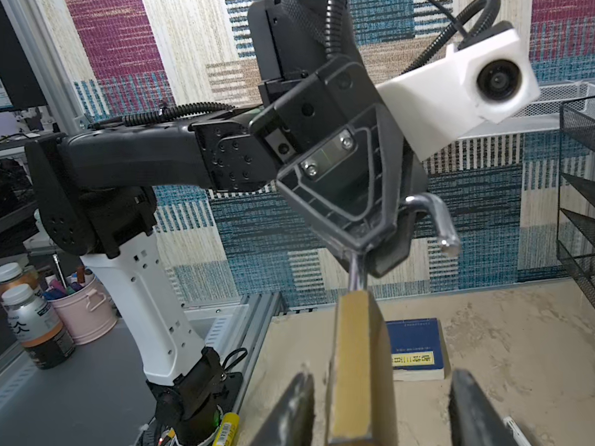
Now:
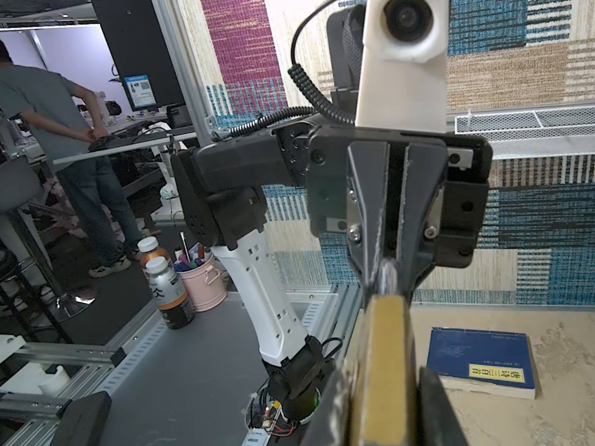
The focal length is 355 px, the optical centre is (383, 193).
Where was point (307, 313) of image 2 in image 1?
[213, 329]
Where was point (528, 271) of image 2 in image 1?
[438, 258]
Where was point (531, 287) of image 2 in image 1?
[443, 274]
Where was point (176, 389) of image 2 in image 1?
[43, 437]
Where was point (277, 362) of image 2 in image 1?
[168, 382]
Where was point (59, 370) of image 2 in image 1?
out of view
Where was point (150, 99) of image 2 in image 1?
[4, 101]
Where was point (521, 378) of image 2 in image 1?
[431, 360]
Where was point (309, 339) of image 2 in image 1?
[206, 350]
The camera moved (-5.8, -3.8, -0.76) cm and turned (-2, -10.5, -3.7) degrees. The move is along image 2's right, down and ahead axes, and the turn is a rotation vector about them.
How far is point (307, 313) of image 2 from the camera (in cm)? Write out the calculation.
Match in image 1: (213, 329)
Lens distortion: small, but non-square pixels can throw off triangulation
Depth by eye ≈ 83.9 cm
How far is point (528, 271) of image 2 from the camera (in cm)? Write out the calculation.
Match in image 1: (438, 258)
Lens distortion: small
Without the rotation = (438, 258) rotated by (2, 10.5, 3.7) degrees = (503, 254)
Disparity in x = 503 - 528 = -25 px
Pixels from centre = 503 - 383 = 120 px
Depth = (focal length × move right - pixels from centre × move ahead) / disparity = (355 × (-5.8) - 120 × (-0.76)) / (-25) = (-2059 - (-91.2)) / (-25) = -1967.8 / (-25) = 78.7 cm
